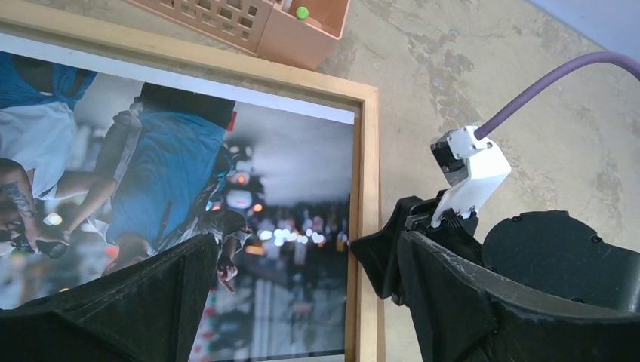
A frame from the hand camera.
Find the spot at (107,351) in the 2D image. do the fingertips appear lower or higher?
higher
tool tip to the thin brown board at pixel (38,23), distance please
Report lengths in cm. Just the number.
33.7
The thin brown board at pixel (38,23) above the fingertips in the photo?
yes
